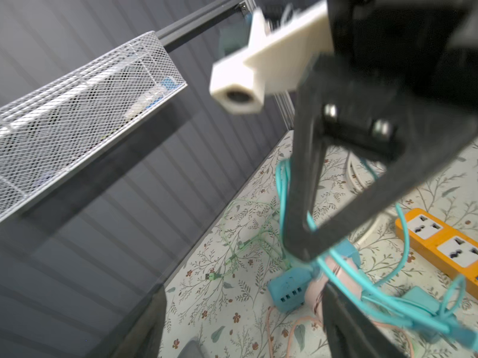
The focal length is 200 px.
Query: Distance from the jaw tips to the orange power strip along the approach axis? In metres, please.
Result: 0.153 metres
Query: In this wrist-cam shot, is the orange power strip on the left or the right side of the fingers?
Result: Right
